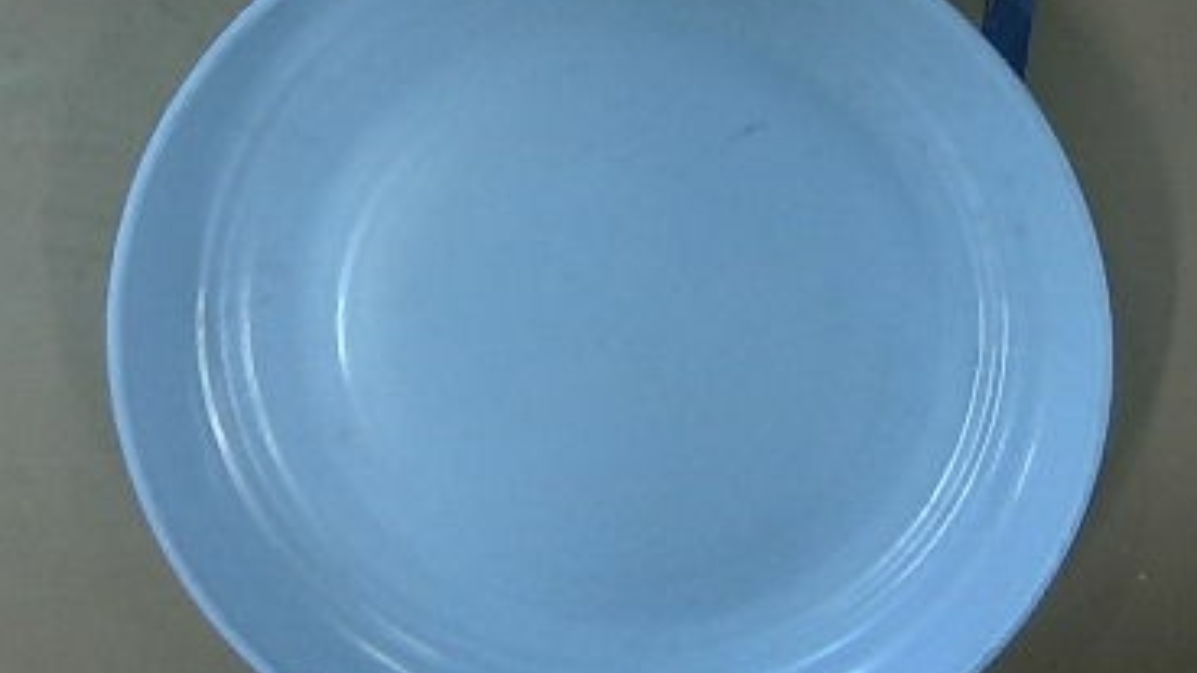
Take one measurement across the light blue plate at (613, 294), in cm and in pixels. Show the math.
True span ~ 19.9 cm
Opposite edges: (112, 343), (1107, 343)
Span in the image = 1107 - 112 = 995 px
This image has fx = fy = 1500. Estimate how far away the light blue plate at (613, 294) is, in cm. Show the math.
Distance from the camera = focal length * true span / span in the image = 1500 * 19.9 / 995 = 30.0 cm
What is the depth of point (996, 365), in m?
0.308
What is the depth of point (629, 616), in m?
0.333
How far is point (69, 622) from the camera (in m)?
0.348
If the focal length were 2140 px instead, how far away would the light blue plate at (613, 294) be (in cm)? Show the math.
Distance from the camera = focal length * true span / span in the image = 2140 * 19.9 / 995 = 42.8 cm
